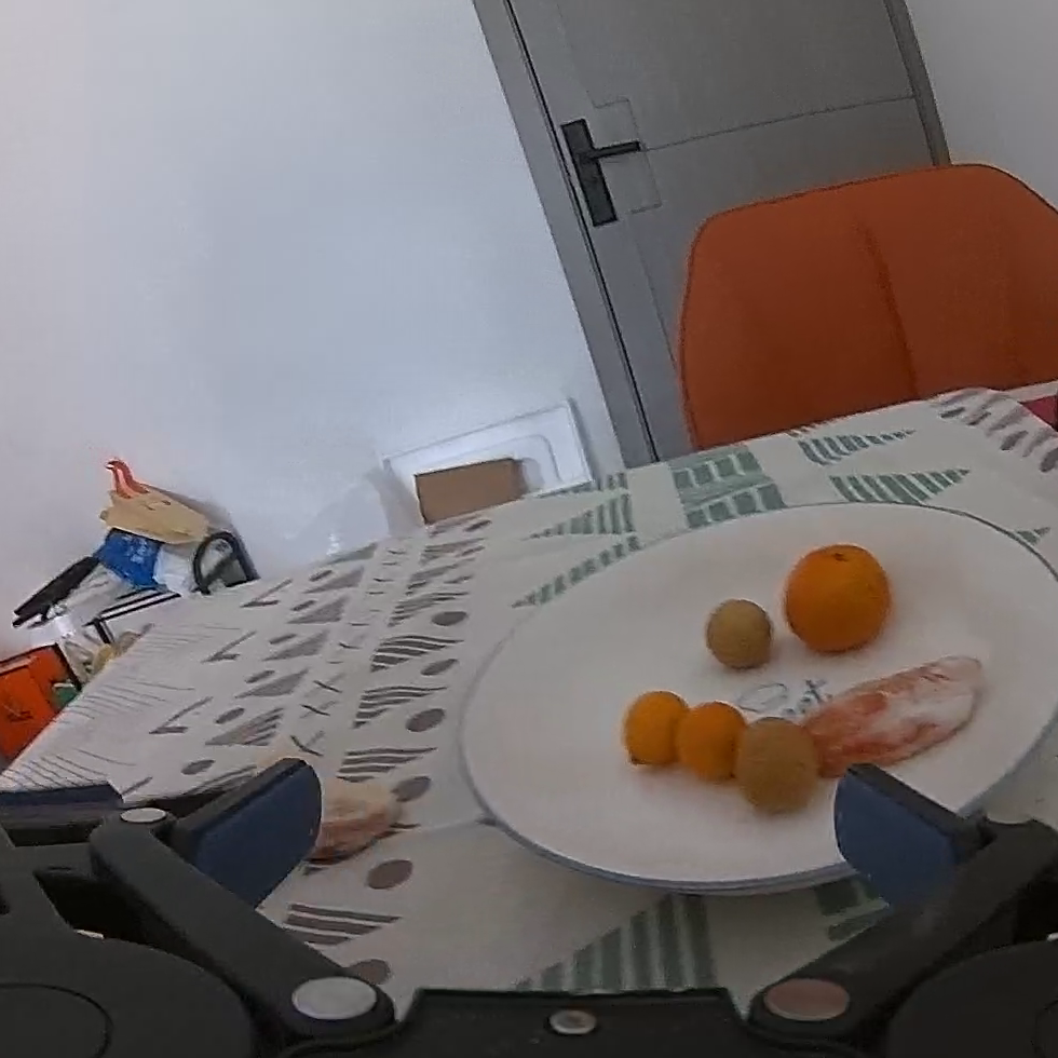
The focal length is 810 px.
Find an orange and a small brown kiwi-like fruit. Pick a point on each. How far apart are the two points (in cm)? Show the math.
Orange: pixel (835, 589), depth ≈ 28.2 cm
Small brown kiwi-like fruit: pixel (740, 628), depth ≈ 29.9 cm
Difference in the image plane ≈ 3.5 cm
Depth difference = 29.9 - 28.2 = 1.7 cm
Distance = √(difference in the image plane² + depth difference²) = √(3.5² + 1.7²) = 3.9 cm
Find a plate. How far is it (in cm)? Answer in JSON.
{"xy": [541, 727], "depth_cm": 28.1}
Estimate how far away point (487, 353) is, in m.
1.736
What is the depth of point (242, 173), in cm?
157.7
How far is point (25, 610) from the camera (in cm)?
180.5
